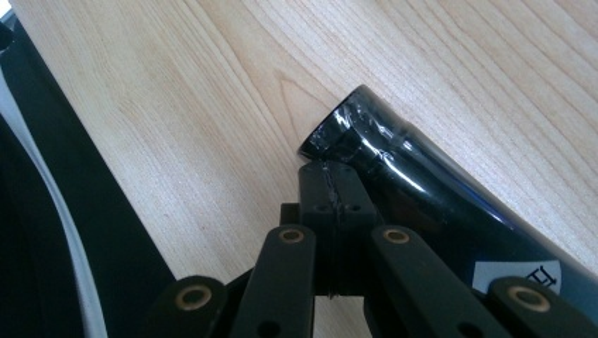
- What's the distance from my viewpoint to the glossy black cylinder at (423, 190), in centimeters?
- 9.5 cm
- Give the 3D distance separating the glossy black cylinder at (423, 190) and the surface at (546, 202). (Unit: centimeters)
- 6.9 cm
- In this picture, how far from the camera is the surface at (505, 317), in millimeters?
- 53 mm
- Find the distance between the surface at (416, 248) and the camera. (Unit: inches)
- 2.6 in
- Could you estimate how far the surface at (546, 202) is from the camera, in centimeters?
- 12.4 cm
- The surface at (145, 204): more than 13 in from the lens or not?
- No
